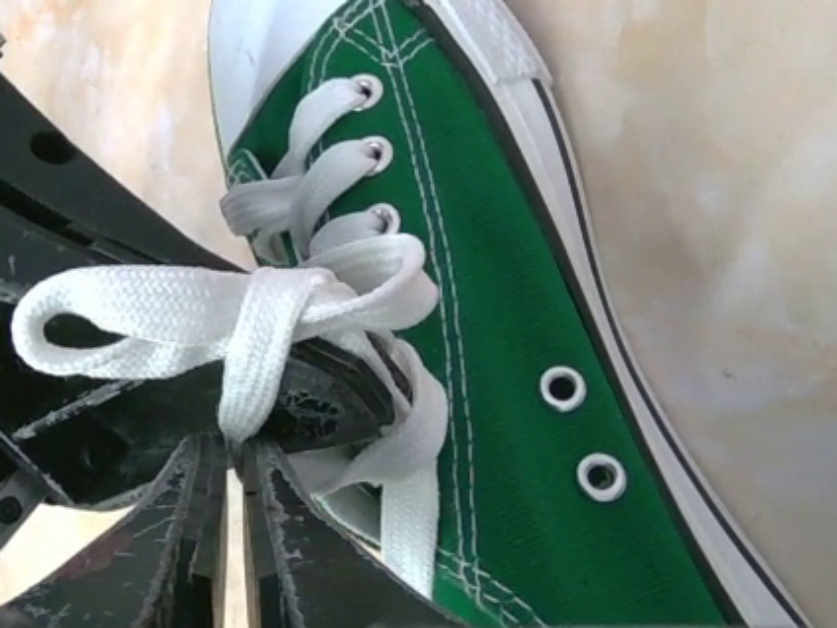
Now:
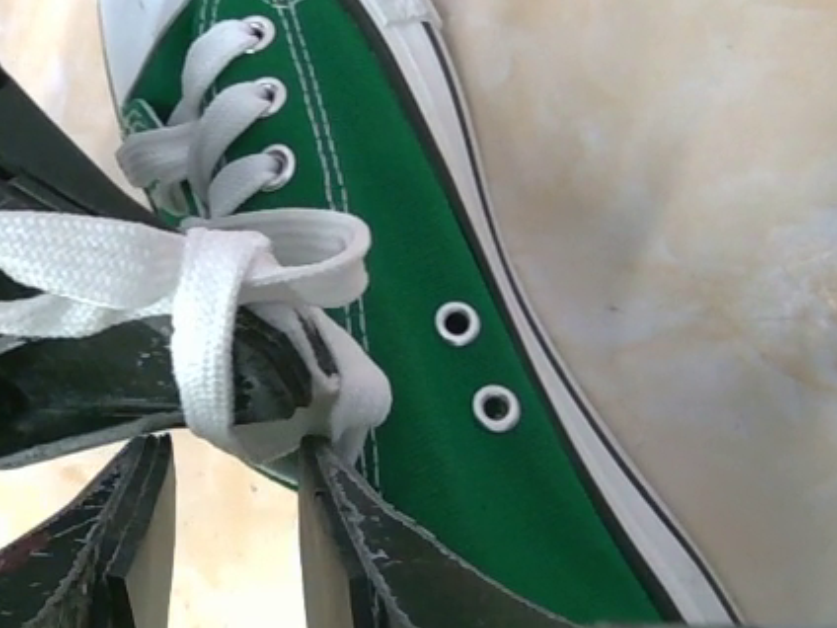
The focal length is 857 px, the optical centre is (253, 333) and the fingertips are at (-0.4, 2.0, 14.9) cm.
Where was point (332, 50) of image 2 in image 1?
[440, 108]
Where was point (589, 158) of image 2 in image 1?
[705, 221]
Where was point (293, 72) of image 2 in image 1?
[400, 130]
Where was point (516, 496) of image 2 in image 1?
[620, 570]
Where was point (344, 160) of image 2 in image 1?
[450, 221]
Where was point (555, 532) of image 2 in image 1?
[661, 608]
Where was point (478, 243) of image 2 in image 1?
[586, 305]
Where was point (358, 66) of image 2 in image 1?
[466, 124]
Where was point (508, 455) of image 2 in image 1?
[613, 526]
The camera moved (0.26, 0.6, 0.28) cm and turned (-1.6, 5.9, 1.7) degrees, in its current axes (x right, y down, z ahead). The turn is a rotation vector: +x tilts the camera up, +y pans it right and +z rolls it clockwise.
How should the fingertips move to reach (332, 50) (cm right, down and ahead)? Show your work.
In image 1: (440, 108)
Lens distortion: small
With the camera's turn undone = (440, 108) rotated by (1.6, -5.9, -1.7) degrees = (343, 82)
Disparity in y = 82 - 50 = 32 px
Pixels from centre = 82 - 333 = -251 px
Depth = (focal length * move down - pixels from centre * move ahead) / disparity = (857 * 0.6 - (-251) * 0.28) / 32 = (514.2 - (-70.28)) / 32 = 584.48 / 32 = 18.3 cm
Right of the camera = (x - centre x) * depth / focal length = (332 - 253) * 18.3 / 857 = 1.7 cm
Down from the camera = (y - centre y) * depth / focal length = (50 - 333) * 18.3 / 857 = -6.0 cm
From the fingertips = (right, down, depth) - fingertips = (1.7, -6.0, 18.3) - (-0.4, 2.0, 14.9) = (2.1, -8.0, 3.4) cm
Between the fingers? no
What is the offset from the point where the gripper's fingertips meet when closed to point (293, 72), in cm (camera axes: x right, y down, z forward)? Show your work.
In image 1: (400, 130)
Lens distortion: small
With the camera's turn undone = (400, 130) rotated by (1.6, -5.9, -1.7) degrees = (305, 104)
Disparity in y = 104 - 72 = 32 px
Pixels from centre = 104 - 333 = -229 px
Depth = (focal length * move down - pixels from centre * move ahead) / disparity = (857 * 0.6 - (-229) * 0.28) / 32 = (514.2 - (-64.12)) / 32 = 578.32 / 32 = 18.1 cm
Right of the camera = (x - centre x) * depth / focal length = (293 - 253) * 18.1 / 857 = 0.8 cm
Down from the camera = (y - centre y) * depth / focal length = (72 - 333) * 18.1 / 857 = -5.5 cm
From the fingertips = (right, down, depth) - fingertips = (0.8, -5.5, 18.1) - (-0.4, 2.0, 14.9) = (1.2, -7.5, 3.2) cm
Between the fingers? no
